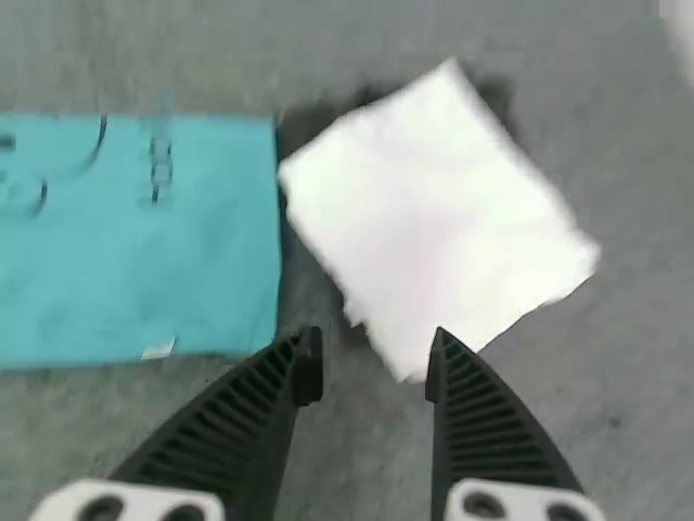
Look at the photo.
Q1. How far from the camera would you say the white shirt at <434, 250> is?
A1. 28.0 cm

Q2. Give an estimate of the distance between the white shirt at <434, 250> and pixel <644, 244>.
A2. 17.7 cm

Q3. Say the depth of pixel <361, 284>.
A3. 27.6 cm

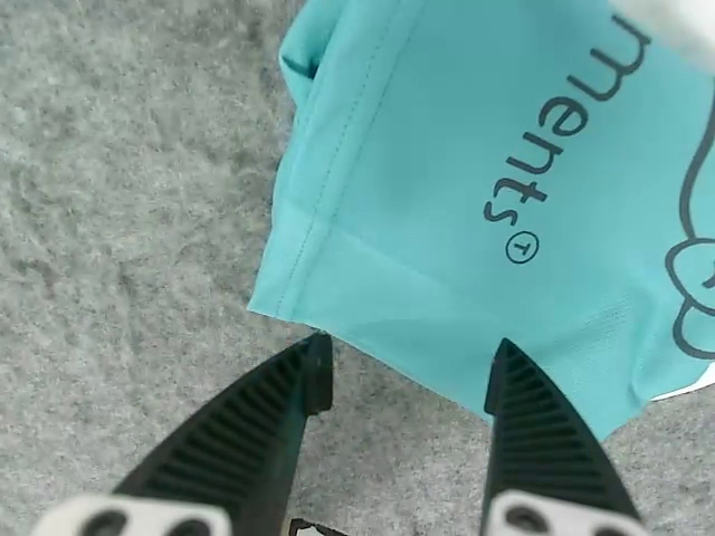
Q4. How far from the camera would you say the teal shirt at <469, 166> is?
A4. 15.1 cm

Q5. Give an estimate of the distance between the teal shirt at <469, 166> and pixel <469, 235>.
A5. 2.3 cm

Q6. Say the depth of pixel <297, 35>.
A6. 14.0 cm

